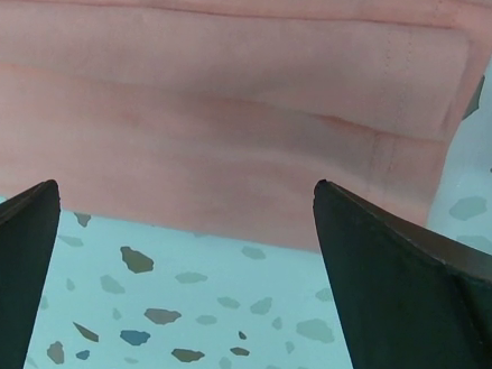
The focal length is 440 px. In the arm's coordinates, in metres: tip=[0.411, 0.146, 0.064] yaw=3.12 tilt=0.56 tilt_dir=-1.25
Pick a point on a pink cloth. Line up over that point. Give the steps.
Pink cloth: at (194, 40)
Where the gripper would land: (210, 140)
Gap right in the image ≈ -0.007 m
Gap up in the image ≈ 0.044 m
Image right, in the arm's axes = (cos(yaw), sin(yaw)) = (cos(3.12), sin(3.12)) = (-1.000, 0.022)
Image up, in the arm's axes = (-sin(yaw), cos(yaw)) = (-0.022, -1.000)
Move = gap right · image right + gap up · image up = -0.007 · (-1.000, 0.022) + 0.044 · (-0.022, -1.000) = (0.006, -0.044) m
Goal = tip + move = (0.411, 0.146) + (0.006, -0.044) = (0.417, 0.102) m
Length of the move = √(0.006² + (-0.044)²) = 0.044 m
Already lined up (within 0.02 m)? 0.044 ≥ 0.02, so no
